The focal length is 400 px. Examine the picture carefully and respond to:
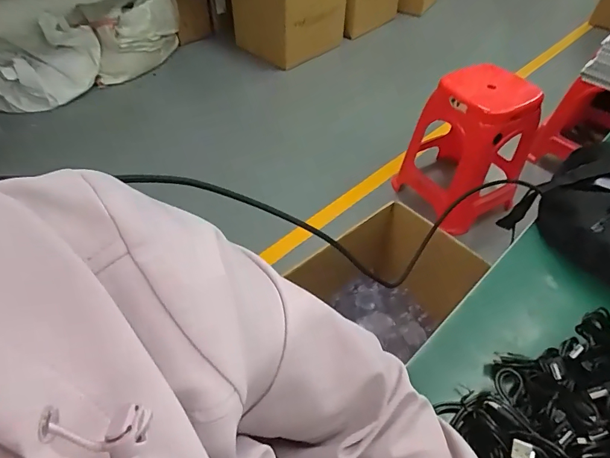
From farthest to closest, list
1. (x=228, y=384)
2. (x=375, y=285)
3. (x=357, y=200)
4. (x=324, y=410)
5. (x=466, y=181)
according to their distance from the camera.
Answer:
(x=357, y=200)
(x=466, y=181)
(x=375, y=285)
(x=324, y=410)
(x=228, y=384)

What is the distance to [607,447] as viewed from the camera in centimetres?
29.9

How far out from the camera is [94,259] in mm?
152

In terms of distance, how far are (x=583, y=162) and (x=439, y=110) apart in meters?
0.956

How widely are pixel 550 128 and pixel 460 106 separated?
71.9 centimetres

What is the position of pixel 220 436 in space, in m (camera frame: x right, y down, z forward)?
(-0.035, 0.086, 0.169)

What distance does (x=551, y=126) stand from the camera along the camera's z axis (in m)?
1.760

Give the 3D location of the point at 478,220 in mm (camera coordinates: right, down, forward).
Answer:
(671, -34, 1566)

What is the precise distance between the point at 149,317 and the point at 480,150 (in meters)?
1.414

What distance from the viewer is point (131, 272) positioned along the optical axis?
0.504 feet

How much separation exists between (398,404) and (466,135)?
1.278 m

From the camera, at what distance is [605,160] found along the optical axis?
496 mm

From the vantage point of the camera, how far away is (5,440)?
105 millimetres

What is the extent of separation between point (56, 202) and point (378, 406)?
0.228 m

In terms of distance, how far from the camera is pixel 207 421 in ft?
0.540

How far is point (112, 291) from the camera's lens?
5.94 inches

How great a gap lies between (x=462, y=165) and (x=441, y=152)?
420mm

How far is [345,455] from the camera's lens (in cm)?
26.5

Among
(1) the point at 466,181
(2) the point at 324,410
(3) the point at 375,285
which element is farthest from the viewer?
(1) the point at 466,181

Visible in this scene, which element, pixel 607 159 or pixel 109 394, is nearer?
pixel 109 394

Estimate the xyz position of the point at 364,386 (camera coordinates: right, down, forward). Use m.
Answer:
(0.040, 0.104, 0.268)

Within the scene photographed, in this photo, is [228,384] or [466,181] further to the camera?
[466,181]

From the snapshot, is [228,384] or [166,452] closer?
[166,452]
